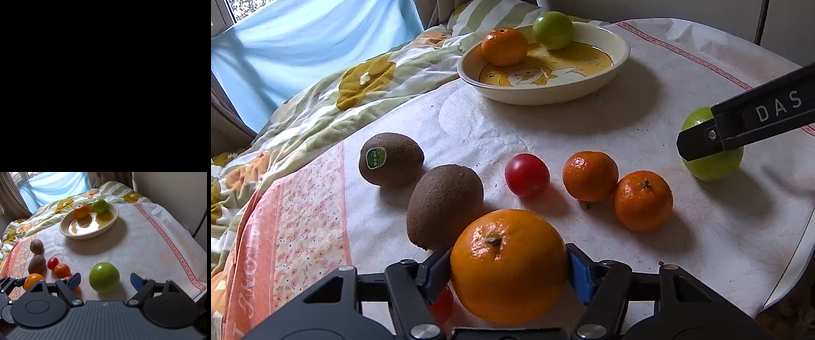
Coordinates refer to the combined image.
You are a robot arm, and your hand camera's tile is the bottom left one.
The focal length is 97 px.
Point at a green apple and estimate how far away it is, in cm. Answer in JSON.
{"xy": [104, 277], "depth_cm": 11.6}
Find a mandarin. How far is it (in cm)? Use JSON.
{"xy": [81, 211], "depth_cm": 30.8}
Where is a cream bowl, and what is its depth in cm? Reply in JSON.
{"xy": [90, 235], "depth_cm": 23.8}
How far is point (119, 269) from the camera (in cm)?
19.5
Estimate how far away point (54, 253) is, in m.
0.26
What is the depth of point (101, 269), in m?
0.12
